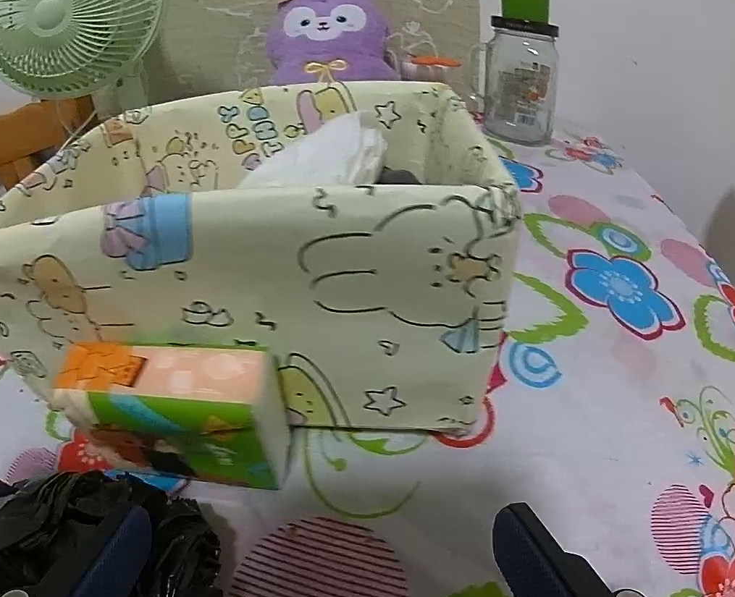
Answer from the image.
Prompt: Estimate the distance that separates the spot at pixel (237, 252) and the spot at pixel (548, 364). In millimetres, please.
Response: 147 mm

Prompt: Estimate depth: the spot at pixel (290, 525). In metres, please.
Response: 0.134 m

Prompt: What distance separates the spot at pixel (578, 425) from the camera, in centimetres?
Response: 16.5 cm

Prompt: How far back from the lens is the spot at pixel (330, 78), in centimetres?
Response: 42.8 cm

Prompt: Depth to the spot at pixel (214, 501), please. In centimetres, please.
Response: 14.0 cm

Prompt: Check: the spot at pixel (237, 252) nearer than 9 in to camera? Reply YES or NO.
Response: YES

